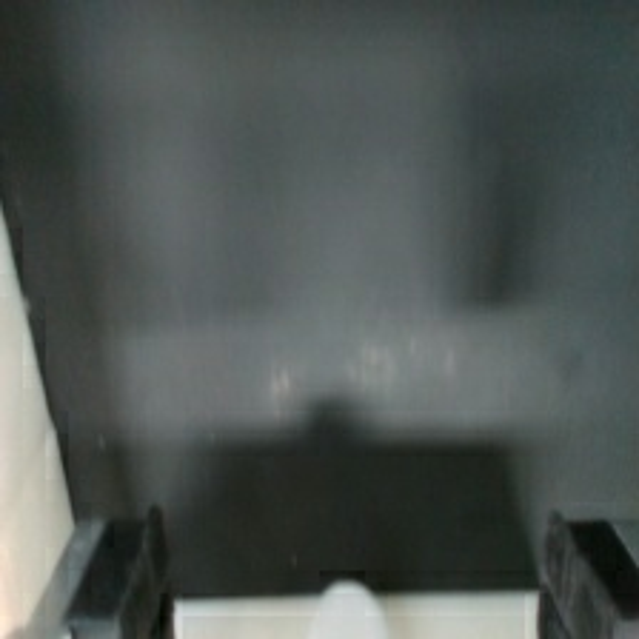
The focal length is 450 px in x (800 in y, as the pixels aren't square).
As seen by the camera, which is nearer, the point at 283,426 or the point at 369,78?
the point at 369,78

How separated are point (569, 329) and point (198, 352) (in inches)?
3.26

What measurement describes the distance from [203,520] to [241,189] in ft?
0.17

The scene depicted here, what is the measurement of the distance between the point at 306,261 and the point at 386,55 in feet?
0.09

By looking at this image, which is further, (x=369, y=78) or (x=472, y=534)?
(x=472, y=534)

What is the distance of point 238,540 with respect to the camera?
4.54 inches

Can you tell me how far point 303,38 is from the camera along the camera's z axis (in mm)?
81

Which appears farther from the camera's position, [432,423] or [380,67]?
[432,423]

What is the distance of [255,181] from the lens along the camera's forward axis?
0.09 meters

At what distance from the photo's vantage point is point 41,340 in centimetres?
9.6

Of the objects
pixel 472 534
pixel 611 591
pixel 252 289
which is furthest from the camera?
pixel 472 534

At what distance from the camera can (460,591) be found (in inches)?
4.89

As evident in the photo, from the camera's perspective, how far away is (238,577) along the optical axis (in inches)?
4.69

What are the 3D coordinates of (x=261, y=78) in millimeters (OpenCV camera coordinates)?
(-12, -24, 83)

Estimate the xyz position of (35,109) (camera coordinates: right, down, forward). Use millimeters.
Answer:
(-53, -21, 83)

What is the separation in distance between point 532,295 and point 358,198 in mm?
41

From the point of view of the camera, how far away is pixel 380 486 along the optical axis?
11.2 cm

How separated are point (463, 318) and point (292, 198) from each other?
0.133ft

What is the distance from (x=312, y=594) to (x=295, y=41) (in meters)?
0.08

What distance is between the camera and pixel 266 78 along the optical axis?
83mm

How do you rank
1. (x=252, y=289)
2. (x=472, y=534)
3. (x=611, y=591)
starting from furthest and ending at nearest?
(x=472, y=534)
(x=252, y=289)
(x=611, y=591)

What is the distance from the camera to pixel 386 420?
0.350ft

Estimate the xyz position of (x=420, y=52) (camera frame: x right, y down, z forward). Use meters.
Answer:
(0.018, -0.027, 0.083)
